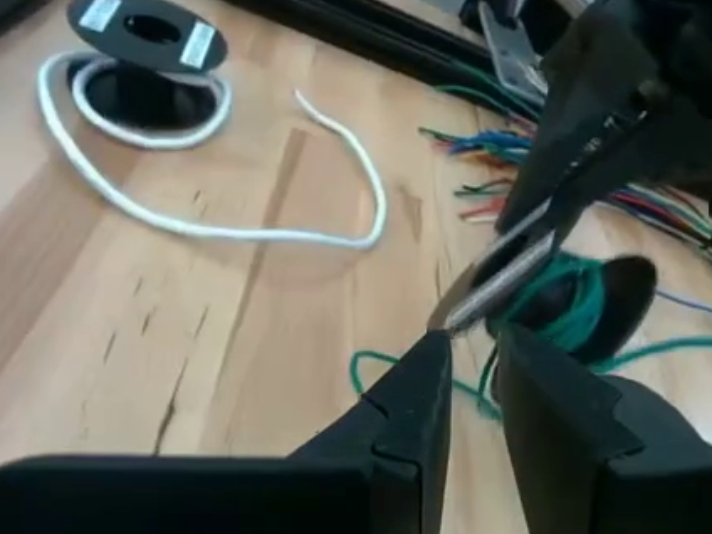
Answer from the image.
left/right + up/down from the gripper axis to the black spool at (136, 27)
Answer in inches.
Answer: 6.0 inches to the left and 2.8 inches up
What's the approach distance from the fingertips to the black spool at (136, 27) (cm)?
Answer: about 18.4 centimeters
